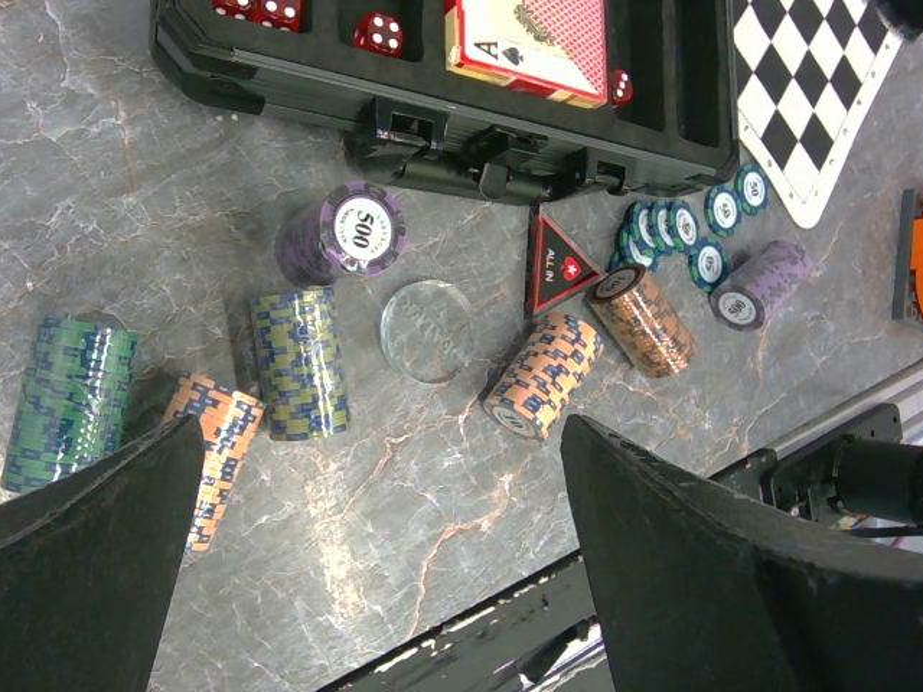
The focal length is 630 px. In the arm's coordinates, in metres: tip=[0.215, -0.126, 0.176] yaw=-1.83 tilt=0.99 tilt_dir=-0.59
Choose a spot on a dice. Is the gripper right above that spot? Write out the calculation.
Dice: pixel (377, 35)
Where the gripper would land: (249, 401)
Error right in the picture ≈ 0.050 m
Error up in the picture ≈ 0.158 m
Picture right, in the arm's axes = (cos(yaw), sin(yaw)) = (cos(-1.83), sin(-1.83)) = (-0.256, -0.967)
Picture up, in the arm's axes = (-sin(yaw), cos(yaw)) = (0.967, -0.256)
Move = error right × picture right + error up × picture up = 0.050 × (-0.256, -0.967) + 0.158 × (0.967, -0.256) = (0.140, -0.089) m
Target = tip + move = (0.215, -0.126) + (0.140, -0.089) = (0.355, -0.215) m
Length of the move = √(0.140² + (-0.089)²) = 0.166 m
Lined up (within 0.02 m)? 0.166 ≥ 0.02, so no
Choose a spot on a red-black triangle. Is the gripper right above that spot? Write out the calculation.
Red-black triangle: pixel (564, 273)
Where the gripper would land: (249, 401)
Error right in the picture ≈ 0.204 m
Error up in the picture ≈ 0.071 m
Picture right, in the arm's axes = (cos(yaw), sin(yaw)) = (cos(-1.83), sin(-1.83)) = (-0.256, -0.967)
Picture up, in the arm's axes = (-sin(yaw), cos(yaw)) = (0.967, -0.256)
Move = error right × picture right + error up × picture up = 0.204 × (-0.256, -0.967) + 0.071 × (0.967, -0.256) = (0.016, -0.215) m
Target = tip + move = (0.215, -0.126) + (0.016, -0.215) = (0.231, -0.341) m
Length of the move = √(0.016² + (-0.215)²) = 0.216 m
Lined up (within 0.02 m)? 0.216 ≥ 0.02, so no
